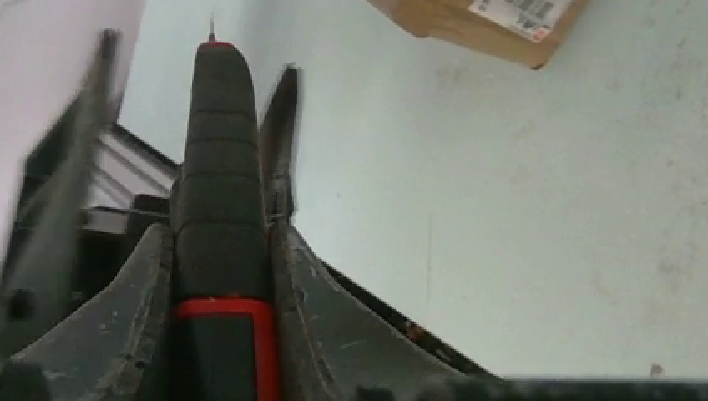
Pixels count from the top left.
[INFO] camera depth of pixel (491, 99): 47.5 centimeters
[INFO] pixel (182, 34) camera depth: 69.2 centimeters
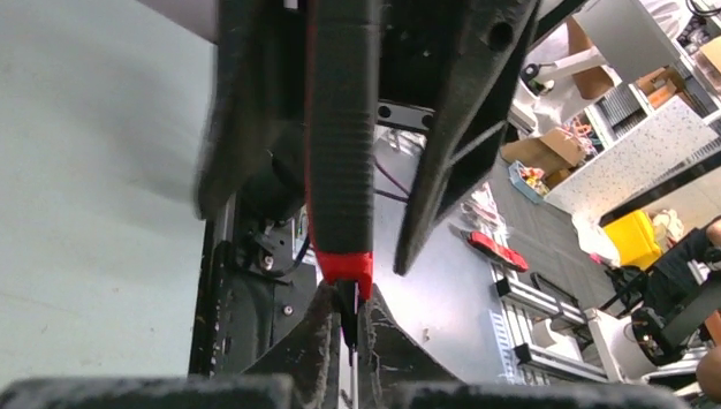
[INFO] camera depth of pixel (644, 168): 397.6 centimeters
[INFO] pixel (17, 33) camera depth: 48.9 centimeters
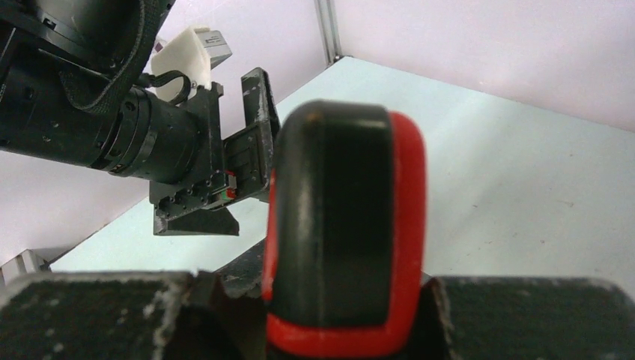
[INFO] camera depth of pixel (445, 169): 47.8 centimeters
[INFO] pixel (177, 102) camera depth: 24.9 centimeters
